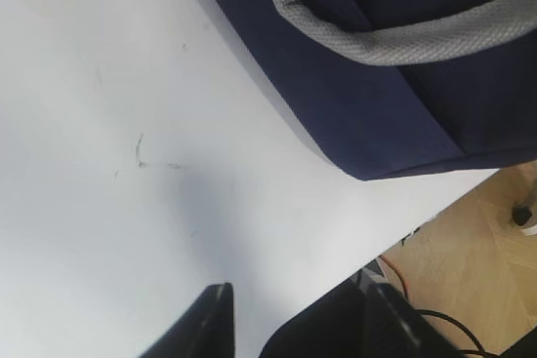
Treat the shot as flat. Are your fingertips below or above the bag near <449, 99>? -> Below
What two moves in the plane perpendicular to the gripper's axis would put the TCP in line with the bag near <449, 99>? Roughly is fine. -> Right by 6 cm and up by 4 cm
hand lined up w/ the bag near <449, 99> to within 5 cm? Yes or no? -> No
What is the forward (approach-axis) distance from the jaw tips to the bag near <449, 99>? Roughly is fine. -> 10 cm
